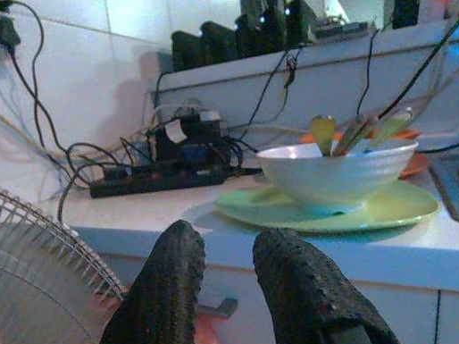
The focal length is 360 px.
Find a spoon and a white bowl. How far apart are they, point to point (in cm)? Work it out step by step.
Spoon: at (321, 125), depth ~ 27.1 cm
White bowl: at (328, 185), depth ~ 33.7 cm
Gap in the image plane ~ 4.9 cm
Depth gap = 33.7 - 27.1 = 6.6 cm
Distance = sqrt(gap in the image plane**2 + depth gap**2) = sqrt(4.9**2 + 6.6**2) = 8.2 cm
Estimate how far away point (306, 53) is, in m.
0.752
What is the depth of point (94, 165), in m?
0.762
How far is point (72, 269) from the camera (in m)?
0.350
